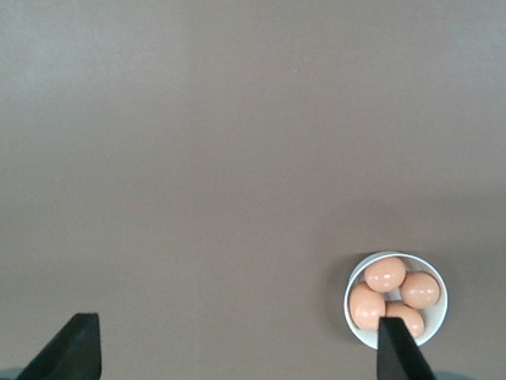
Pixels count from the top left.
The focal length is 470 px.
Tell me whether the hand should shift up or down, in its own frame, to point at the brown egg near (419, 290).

down

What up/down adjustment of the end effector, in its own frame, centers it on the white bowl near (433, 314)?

16.7 centimetres down

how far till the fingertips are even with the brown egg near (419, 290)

roughly 35.3 centimetres

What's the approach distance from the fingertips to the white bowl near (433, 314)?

roughly 35.9 centimetres

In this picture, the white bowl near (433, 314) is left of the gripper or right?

right

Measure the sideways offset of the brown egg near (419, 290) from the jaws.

17.8 centimetres right

